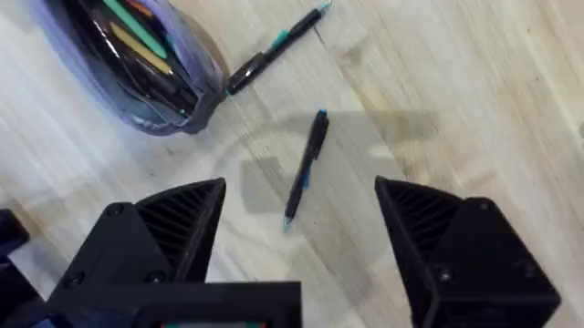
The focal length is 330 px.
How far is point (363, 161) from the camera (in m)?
0.380
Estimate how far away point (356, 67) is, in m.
0.365
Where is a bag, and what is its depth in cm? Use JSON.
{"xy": [142, 112], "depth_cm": 30.3}
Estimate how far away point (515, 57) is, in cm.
36.3
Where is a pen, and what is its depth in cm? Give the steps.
Pixel: (319, 128)
Opposite edges: (286, 231), (325, 110)
Span in pixels = √((325 − 286)² + (231 − 110)²) = 127 px
Real span ≈ 14.7 cm
Distance from the camera = focal length × real span ÷ span in pixels = 330 × 14.7 ÷ 127 = 38.2 cm
